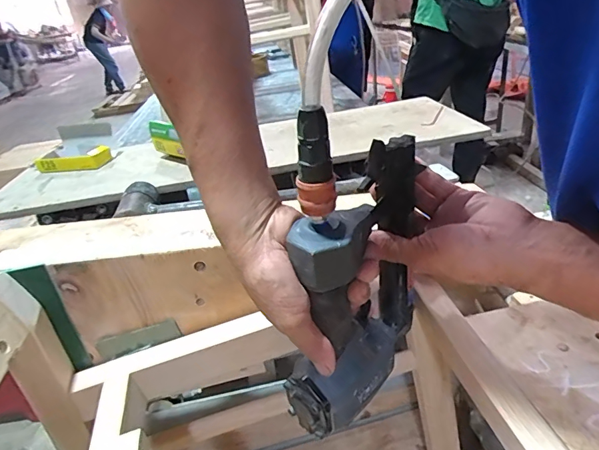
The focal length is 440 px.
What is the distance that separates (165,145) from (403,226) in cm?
50.2

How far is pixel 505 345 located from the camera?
15.58 inches

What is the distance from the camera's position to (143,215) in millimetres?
517

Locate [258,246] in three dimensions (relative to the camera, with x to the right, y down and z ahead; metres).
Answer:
(-0.031, 0.016, 0.333)

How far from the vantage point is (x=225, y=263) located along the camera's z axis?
0.469m

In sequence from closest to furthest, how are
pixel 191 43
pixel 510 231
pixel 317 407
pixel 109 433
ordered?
pixel 191 43 < pixel 510 231 < pixel 317 407 < pixel 109 433

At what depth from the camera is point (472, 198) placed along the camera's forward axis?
0.382m

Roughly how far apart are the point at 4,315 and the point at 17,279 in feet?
0.124

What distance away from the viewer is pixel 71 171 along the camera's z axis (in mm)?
775

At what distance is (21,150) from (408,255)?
2.306 metres

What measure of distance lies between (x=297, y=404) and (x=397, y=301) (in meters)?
0.144

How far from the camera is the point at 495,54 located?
1563 millimetres

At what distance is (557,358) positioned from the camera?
37.8 cm

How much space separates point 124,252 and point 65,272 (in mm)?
59

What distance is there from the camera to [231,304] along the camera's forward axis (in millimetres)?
492

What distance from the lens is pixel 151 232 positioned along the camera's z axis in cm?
48.9

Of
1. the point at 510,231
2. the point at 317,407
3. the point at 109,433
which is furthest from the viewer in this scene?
the point at 109,433

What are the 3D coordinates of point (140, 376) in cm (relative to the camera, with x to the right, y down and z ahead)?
(-17.0, 16.2, 46.9)

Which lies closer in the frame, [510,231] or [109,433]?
[510,231]

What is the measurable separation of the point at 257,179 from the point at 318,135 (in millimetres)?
71

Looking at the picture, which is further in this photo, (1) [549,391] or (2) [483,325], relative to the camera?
(2) [483,325]

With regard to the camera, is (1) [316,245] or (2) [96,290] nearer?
(1) [316,245]

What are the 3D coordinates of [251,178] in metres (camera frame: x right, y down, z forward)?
(-0.037, -0.035, 0.334)
